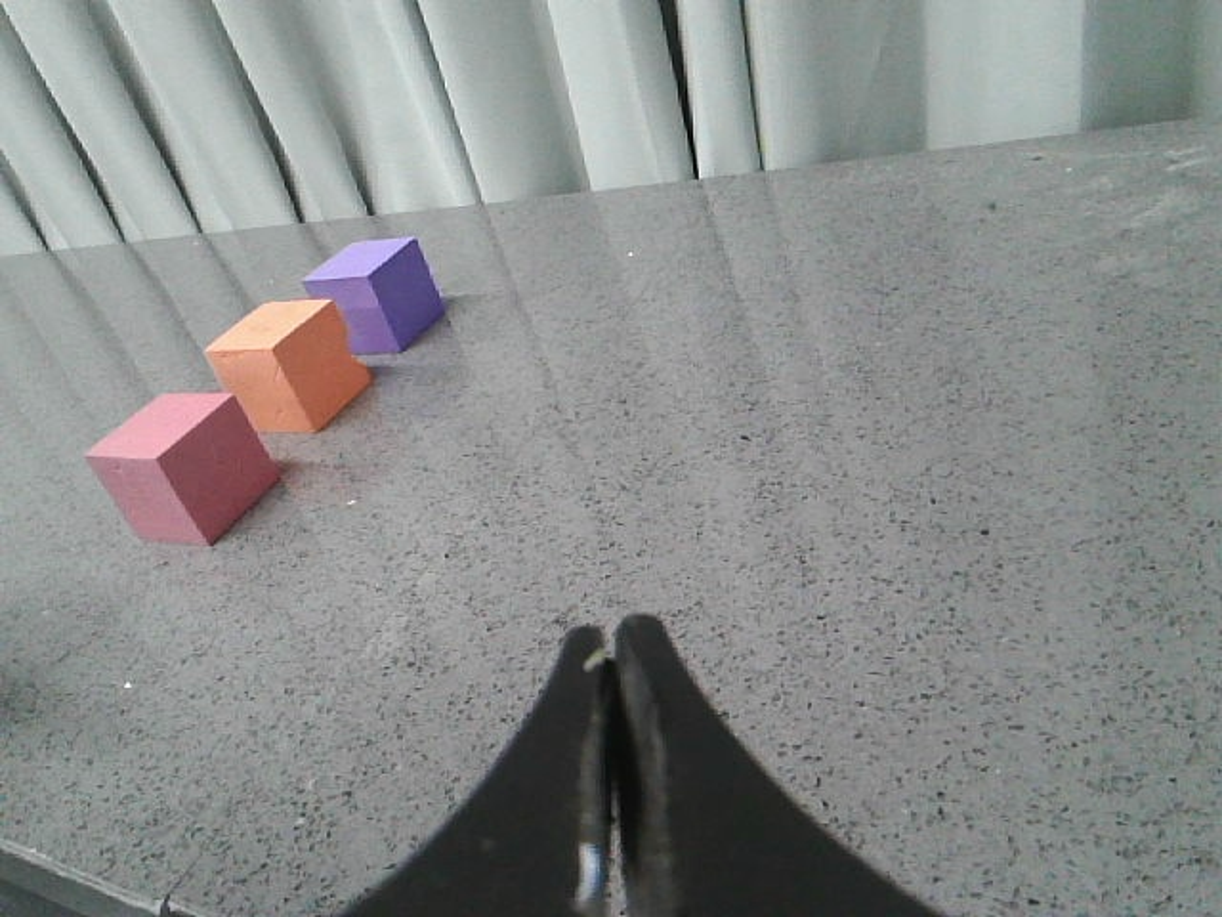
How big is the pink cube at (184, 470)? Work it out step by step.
Real size ≈ 8.2 cm
Edges: (122, 513), (251, 424)
Size in the image = √((251 − 122)² + (513 − 424)²) = 157 px
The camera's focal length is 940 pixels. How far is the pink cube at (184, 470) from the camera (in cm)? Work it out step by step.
Distance = focal length × real size / size in the image = 940 × 8.2 / 157 = 49.1 cm
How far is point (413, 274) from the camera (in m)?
0.644
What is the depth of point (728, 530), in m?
0.400
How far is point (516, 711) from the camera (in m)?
0.348
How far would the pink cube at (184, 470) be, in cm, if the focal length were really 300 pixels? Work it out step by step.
Distance = focal length × real size / size in the image = 300 × 8.2 / 157 = 15.7 cm
